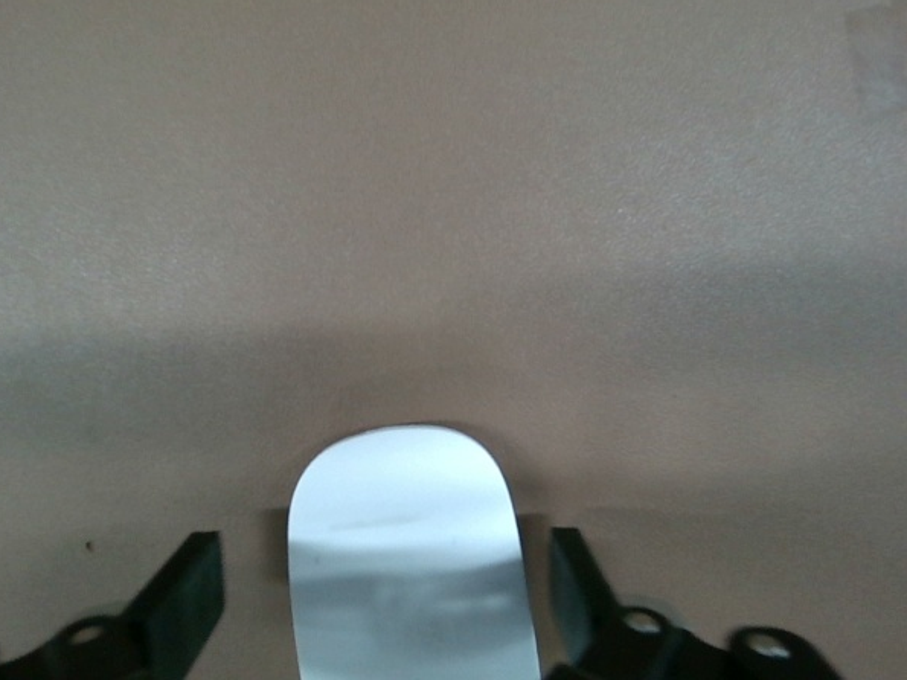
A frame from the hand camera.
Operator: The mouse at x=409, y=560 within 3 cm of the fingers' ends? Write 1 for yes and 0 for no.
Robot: 1
